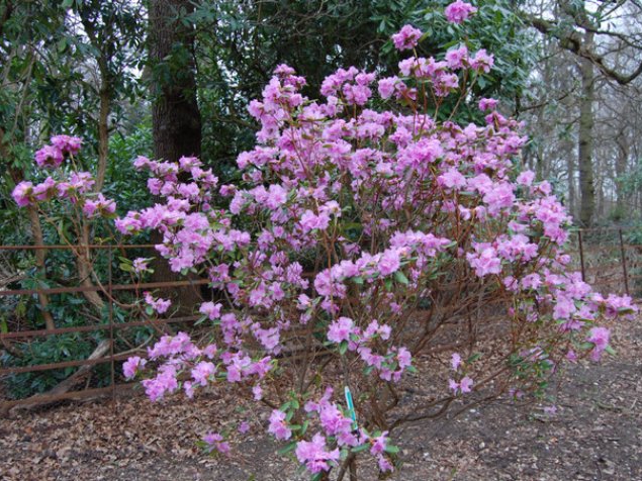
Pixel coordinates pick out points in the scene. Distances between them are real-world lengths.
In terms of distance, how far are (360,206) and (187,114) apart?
301cm

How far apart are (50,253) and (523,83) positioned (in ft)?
13.3

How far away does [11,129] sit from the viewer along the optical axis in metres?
3.69

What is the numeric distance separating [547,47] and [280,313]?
1116cm

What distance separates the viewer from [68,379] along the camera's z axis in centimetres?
391

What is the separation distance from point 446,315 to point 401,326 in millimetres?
179

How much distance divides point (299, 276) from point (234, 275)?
259 millimetres

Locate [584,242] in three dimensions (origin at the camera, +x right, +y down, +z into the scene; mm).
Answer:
(4811, 28, 9728)

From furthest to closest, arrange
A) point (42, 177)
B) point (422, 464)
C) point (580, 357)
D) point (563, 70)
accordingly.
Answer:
1. point (563, 70)
2. point (42, 177)
3. point (422, 464)
4. point (580, 357)

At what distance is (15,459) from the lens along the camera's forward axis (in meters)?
2.95

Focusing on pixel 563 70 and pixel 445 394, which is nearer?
pixel 445 394

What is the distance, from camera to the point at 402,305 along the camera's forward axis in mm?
1764

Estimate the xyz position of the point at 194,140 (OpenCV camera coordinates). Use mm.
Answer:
(-1104, -870, 4637)

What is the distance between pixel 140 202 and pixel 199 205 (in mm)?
2497

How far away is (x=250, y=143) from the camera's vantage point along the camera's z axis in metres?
4.91

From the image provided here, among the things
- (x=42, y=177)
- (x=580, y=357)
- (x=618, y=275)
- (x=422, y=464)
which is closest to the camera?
(x=580, y=357)

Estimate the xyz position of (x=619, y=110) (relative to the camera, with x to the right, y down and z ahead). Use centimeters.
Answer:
(1032, -450, 1848)

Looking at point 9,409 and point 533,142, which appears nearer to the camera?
point 9,409

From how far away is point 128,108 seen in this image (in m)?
7.47

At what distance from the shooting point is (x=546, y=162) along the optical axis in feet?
60.4

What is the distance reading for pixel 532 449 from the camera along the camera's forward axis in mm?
2906

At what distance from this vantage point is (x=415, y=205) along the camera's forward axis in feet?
6.65

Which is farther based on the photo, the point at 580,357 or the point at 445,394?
the point at 445,394
